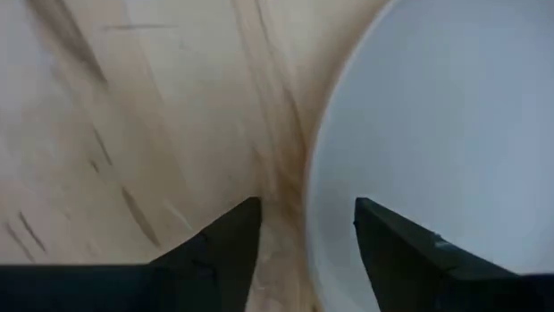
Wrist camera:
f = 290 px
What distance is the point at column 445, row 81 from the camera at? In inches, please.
About 4.6 inches
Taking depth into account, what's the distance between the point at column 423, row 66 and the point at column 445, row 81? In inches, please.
About 0.5 inches
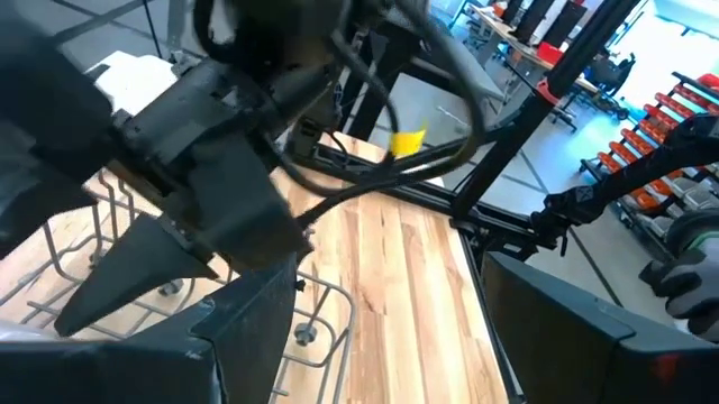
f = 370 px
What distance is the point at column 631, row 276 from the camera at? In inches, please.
About 104.9 inches
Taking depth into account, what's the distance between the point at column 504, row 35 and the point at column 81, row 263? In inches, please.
About 136.1 inches
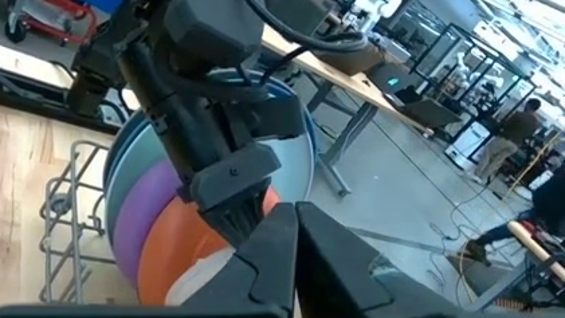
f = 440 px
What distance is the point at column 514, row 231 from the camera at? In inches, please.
About 85.4 inches
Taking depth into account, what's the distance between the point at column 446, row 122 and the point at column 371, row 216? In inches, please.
About 33.0 inches
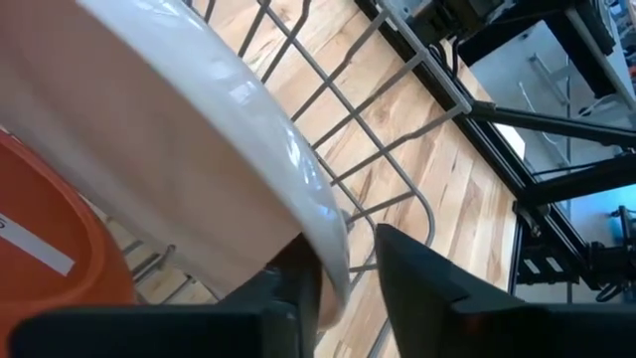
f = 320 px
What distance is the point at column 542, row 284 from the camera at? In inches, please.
About 28.5 inches
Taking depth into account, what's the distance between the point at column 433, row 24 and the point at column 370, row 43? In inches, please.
About 3.9 inches
